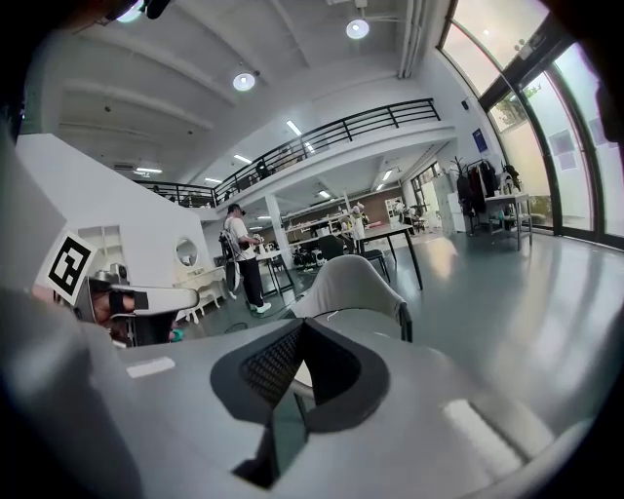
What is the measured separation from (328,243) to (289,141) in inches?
133.55

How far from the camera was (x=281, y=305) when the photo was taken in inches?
81.52

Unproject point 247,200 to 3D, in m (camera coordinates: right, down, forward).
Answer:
(-2.017, -1.458, 4.435)

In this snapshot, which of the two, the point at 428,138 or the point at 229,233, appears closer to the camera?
the point at 229,233

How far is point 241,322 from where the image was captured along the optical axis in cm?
180.2

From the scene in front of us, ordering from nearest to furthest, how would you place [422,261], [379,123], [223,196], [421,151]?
1. [422,261]
2. [379,123]
3. [421,151]
4. [223,196]

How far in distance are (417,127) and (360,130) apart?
1.45 metres

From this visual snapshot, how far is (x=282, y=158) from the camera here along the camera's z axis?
399.0 centimetres

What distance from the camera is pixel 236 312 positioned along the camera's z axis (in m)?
2.16

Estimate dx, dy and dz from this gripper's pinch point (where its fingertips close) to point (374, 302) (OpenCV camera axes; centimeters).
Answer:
(29.2, 19.8, 48.4)

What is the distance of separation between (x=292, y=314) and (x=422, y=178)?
650.7 cm

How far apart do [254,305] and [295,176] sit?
3288mm

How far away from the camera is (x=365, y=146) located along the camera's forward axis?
304.5cm

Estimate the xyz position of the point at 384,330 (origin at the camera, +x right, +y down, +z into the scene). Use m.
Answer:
(0.615, 0.704, 1.037)

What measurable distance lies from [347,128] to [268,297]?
4492 mm

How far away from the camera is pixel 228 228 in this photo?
79.58 inches

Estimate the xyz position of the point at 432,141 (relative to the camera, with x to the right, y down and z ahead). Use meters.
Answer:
(2.978, -2.522, 2.509)

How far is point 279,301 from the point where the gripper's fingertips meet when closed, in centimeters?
233.2

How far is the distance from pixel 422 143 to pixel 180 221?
5.70 metres

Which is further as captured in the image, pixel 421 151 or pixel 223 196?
pixel 223 196

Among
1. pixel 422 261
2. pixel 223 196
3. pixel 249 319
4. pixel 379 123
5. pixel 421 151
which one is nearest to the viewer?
pixel 249 319

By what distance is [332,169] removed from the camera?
3529mm

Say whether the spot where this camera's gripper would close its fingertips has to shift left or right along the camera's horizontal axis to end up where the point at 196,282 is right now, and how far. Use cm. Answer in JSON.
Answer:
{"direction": "left", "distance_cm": 198.0}

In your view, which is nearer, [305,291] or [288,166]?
[305,291]

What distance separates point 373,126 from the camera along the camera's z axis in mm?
3045

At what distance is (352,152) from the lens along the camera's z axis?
3.20 metres

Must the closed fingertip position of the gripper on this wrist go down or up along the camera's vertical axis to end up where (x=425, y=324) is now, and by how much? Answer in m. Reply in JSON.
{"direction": "down", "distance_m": 0.577}
